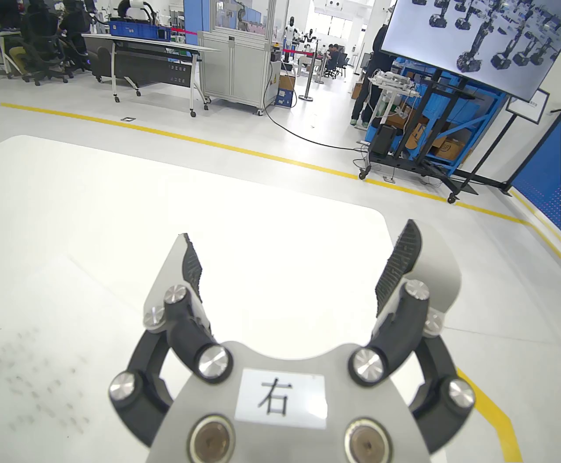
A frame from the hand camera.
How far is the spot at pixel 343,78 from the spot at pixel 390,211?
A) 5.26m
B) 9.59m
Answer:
A
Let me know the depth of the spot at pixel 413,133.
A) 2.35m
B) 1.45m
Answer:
A
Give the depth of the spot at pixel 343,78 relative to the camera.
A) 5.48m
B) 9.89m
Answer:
A
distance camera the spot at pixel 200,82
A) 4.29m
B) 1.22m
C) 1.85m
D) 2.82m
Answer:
D
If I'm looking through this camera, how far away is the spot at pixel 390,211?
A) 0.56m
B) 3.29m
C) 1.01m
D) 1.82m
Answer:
D
